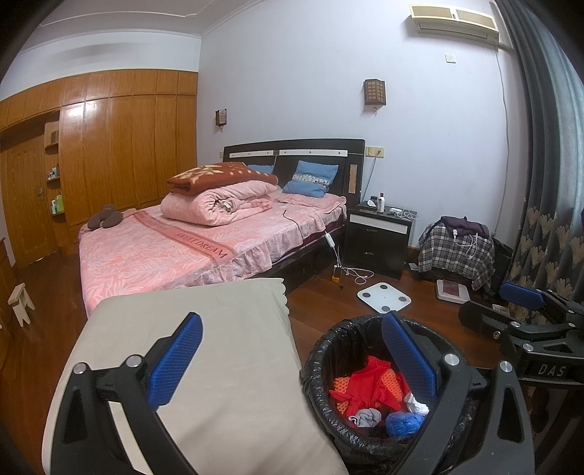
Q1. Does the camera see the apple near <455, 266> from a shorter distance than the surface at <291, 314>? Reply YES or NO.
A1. not in view

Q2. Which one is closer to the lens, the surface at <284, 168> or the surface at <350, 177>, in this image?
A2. the surface at <350, 177>

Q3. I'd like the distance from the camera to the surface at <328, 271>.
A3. around 5.5 ft

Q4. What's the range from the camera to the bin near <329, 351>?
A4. around 1.2 ft

